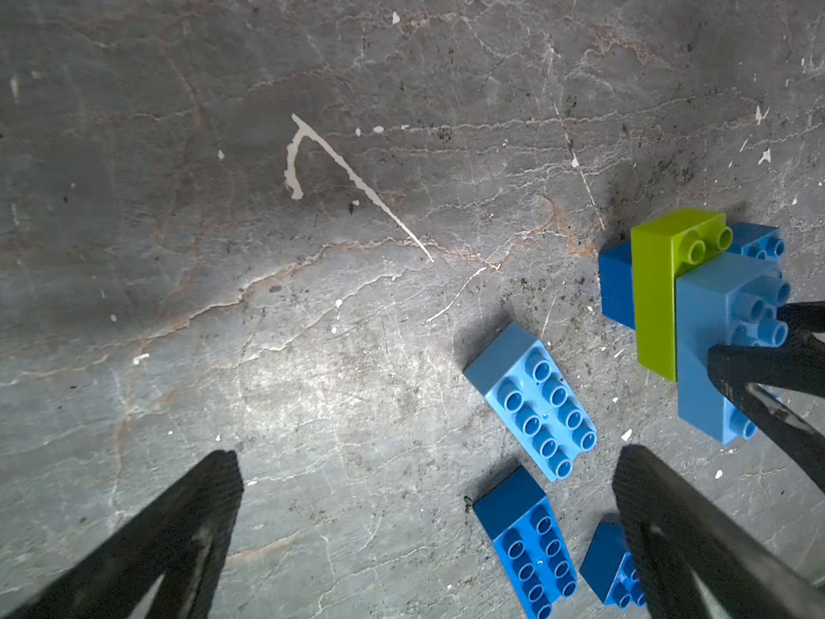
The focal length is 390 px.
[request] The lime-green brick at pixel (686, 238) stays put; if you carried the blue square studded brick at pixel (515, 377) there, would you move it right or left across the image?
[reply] Right.
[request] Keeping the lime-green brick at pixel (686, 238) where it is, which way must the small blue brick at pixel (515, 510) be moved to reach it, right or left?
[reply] Right.
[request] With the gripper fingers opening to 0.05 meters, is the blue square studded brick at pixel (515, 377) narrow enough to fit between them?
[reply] Yes.
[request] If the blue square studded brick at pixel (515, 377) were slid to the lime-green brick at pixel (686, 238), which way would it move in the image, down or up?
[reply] Up.
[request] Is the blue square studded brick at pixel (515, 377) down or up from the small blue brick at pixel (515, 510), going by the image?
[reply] Up.
